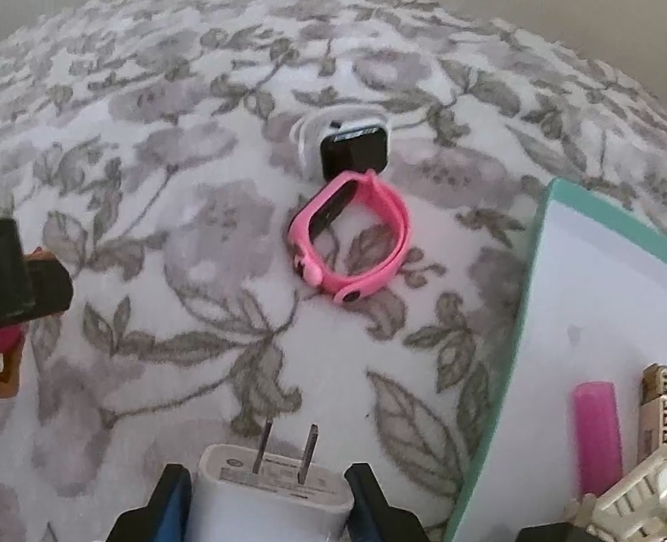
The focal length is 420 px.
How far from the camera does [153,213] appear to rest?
0.21 meters

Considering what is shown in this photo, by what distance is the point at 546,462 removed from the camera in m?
0.14

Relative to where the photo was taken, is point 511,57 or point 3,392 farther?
point 511,57

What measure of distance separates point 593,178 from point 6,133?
46.2cm

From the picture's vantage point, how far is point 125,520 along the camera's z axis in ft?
0.24

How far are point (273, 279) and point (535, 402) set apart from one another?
12.3 centimetres

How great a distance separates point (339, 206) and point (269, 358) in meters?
0.08

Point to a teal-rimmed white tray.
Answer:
(527, 320)

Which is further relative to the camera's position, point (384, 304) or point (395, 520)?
point (384, 304)

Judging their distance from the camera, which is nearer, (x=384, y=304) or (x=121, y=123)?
(x=384, y=304)

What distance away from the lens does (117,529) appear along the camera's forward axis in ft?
0.23

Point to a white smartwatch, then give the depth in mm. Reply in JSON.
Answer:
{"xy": [350, 146], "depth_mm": 200}

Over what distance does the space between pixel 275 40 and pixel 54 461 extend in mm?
340

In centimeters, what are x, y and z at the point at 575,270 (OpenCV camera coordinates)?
(12.1, -0.7, 18.5)

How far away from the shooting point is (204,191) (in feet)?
0.71

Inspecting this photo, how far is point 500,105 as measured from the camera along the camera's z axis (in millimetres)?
260

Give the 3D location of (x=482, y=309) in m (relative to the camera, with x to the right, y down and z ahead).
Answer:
(0.066, 0.014, 0.176)

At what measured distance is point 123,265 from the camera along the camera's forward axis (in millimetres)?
191

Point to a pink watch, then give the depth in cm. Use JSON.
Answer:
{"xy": [350, 238], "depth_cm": 19.6}

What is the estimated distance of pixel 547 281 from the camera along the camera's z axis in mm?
182
